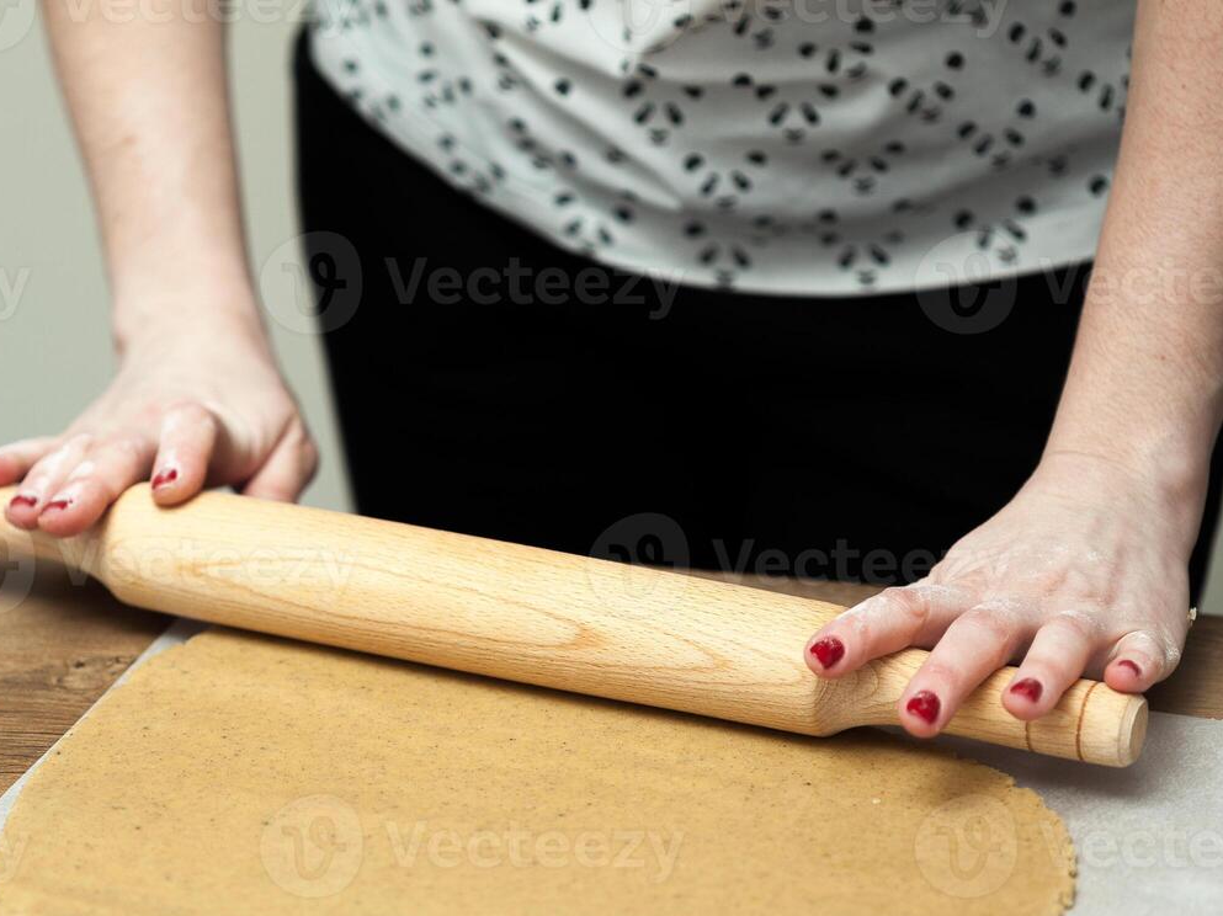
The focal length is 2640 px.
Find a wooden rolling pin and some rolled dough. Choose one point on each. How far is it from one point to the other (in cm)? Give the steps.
Wooden rolling pin: pixel (492, 608), depth ≈ 86.6 cm
Rolled dough: pixel (511, 839), depth ≈ 79.8 cm
Difference in the image plane ≈ 6.9 cm
Depth difference = 86.6 - 79.8 = 6.8 cm
Distance = sqrt(difference in the image plane^2 + depth difference^2) = sqrt(6.9^2 + 6.8^2) = 9.7 cm
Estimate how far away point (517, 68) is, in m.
1.02
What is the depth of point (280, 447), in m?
1.03
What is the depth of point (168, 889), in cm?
77.9
